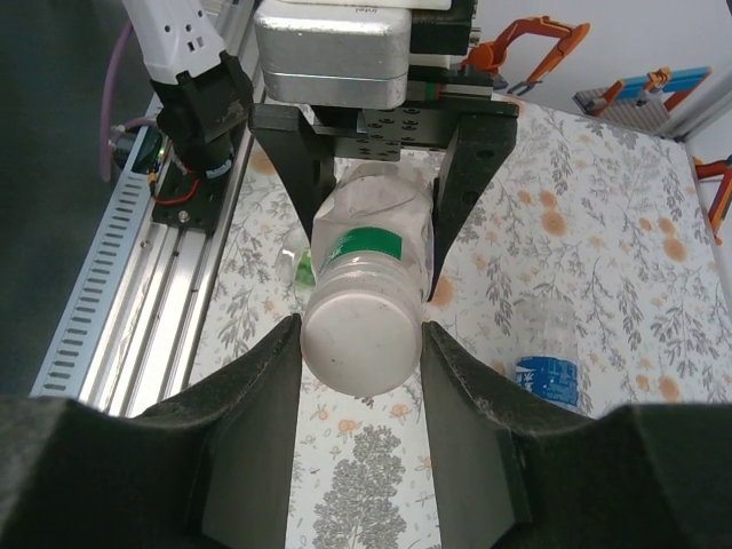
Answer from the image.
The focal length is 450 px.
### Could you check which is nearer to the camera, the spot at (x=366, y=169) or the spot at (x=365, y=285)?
spot at (x=365, y=285)

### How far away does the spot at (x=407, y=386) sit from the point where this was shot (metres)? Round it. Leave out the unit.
0.50

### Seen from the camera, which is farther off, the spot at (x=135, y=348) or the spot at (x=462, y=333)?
spot at (x=462, y=333)

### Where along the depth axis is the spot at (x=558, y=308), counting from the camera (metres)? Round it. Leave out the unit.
0.58

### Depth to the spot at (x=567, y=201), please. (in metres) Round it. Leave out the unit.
0.67

